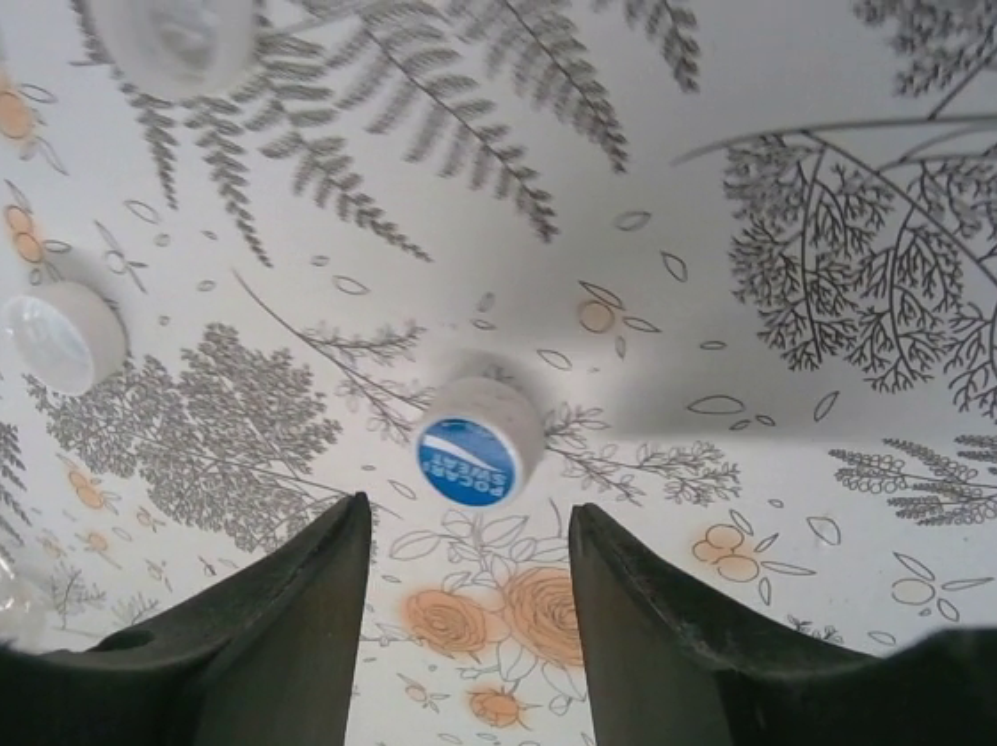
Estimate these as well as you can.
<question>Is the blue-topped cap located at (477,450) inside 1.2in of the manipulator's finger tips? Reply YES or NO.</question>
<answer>YES</answer>
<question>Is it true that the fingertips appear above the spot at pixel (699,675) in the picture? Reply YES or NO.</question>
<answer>YES</answer>
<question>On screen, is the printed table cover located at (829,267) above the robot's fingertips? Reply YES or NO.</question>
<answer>YES</answer>
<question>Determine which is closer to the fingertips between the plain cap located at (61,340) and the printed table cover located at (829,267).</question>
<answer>printed table cover</answer>
